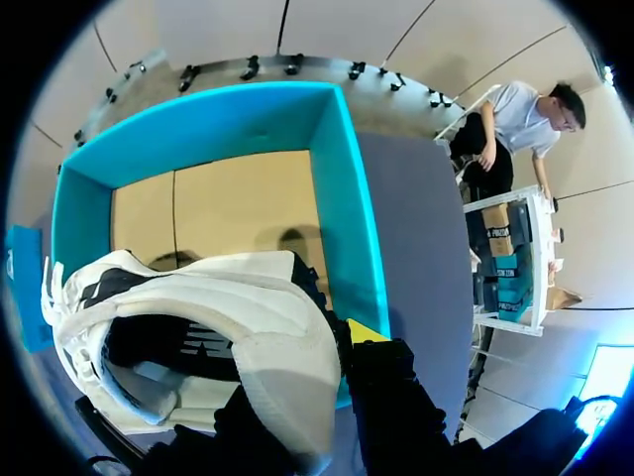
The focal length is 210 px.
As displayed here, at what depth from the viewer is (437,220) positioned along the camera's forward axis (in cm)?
35.9

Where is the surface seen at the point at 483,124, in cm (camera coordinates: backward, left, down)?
(-73.5, -79.9, -62.4)

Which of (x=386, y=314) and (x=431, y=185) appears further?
(x=431, y=185)

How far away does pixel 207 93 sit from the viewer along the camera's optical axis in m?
0.129

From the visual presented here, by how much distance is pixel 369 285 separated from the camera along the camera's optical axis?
166mm

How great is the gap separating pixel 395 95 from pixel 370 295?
181.9 cm

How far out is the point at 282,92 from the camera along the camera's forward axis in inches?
6.22

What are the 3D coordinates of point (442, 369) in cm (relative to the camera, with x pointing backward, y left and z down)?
(-34.3, -24.0, 27.0)

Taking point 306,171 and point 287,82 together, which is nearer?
point 287,82

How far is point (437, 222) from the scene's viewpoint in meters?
0.358

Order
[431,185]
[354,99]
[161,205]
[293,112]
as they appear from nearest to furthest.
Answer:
[293,112] → [161,205] → [431,185] → [354,99]

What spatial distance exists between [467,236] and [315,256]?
332mm

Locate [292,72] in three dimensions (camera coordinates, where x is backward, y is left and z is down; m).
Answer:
(-1.111, 0.275, -1.231)

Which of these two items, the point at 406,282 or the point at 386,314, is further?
the point at 406,282

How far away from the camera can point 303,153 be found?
28.8cm

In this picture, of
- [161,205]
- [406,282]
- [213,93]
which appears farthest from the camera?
[406,282]

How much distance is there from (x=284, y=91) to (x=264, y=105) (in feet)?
0.092

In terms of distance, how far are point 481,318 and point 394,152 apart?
51.76 inches

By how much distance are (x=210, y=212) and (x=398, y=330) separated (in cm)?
34.2

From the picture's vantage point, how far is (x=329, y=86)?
16.2 centimetres

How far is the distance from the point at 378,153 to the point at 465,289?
0.326 m

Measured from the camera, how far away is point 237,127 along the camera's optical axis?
19.5cm

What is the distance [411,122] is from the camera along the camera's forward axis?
136.8 centimetres
